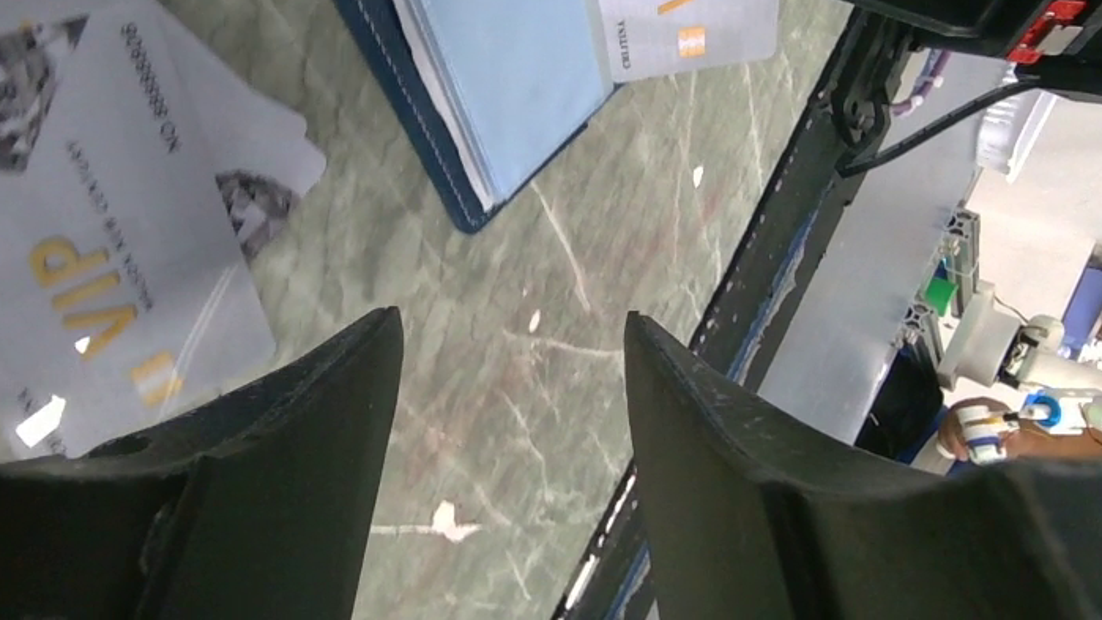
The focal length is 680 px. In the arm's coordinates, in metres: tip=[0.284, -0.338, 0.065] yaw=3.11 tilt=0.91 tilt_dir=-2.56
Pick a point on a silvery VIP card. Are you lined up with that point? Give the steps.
Silvery VIP card: at (55, 248)
Where the gripper would land if lowered vertically: (370, 251)
Gap right in the picture ≈ -0.069 m
Gap up in the picture ≈ 0.024 m
Picture right, in the arm's axes = (cos(yaw), sin(yaw)) = (cos(3.11), sin(3.11)) = (-1.000, 0.032)
Picture up, in the arm's axes = (-sin(yaw), cos(yaw)) = (-0.032, -1.000)
Move = gap right * picture right + gap up * picture up = -0.069 * (-1.000, 0.032) + 0.024 * (-0.032, -1.000) = (0.068, -0.026) m
Goal = tip + move = (0.284, -0.338) + (0.068, -0.026) = (0.352, -0.364) m
Distance to move = sqrt(0.068^2 + (-0.026)^2) = 0.073 m
Lined up (within 0.02 m)? 0.073 >= 0.02, so no
